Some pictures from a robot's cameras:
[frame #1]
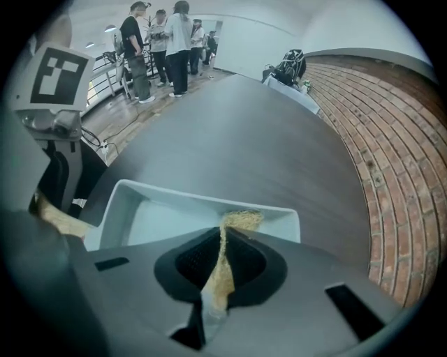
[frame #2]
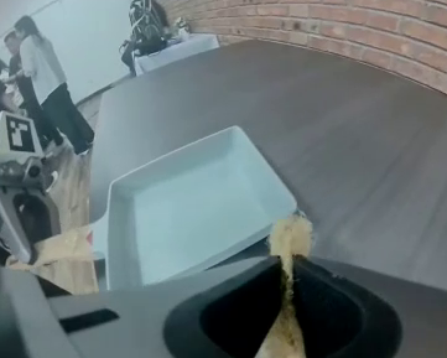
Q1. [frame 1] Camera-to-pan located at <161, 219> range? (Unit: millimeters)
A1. Roughly 109 mm

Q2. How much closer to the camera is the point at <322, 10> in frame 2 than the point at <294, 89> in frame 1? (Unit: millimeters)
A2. 279 mm

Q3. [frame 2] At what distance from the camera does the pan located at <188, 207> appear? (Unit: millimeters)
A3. Roughly 246 mm

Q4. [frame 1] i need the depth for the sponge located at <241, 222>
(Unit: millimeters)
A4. Roughly 117 mm

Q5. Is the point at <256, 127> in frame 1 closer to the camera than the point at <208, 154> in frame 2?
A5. Yes

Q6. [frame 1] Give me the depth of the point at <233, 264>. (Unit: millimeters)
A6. Roughly 90 mm

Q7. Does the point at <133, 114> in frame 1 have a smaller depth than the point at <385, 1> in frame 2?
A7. No

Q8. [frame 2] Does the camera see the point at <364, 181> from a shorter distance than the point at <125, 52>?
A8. Yes

